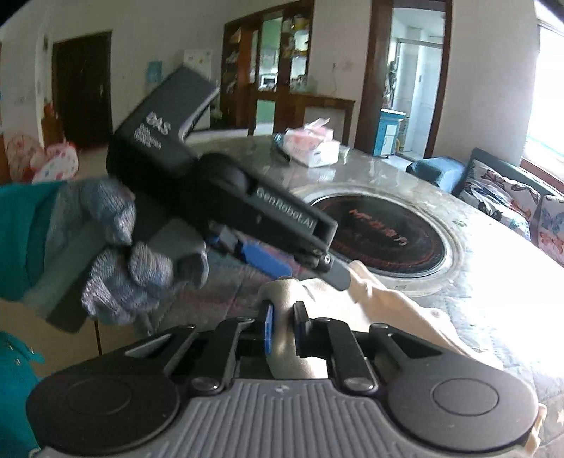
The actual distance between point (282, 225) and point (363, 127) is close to 269 cm.
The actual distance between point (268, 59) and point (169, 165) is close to 467 cm.
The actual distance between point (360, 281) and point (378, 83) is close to 266 cm.
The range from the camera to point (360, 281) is 26 cm.
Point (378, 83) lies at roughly 214 cm from the camera.
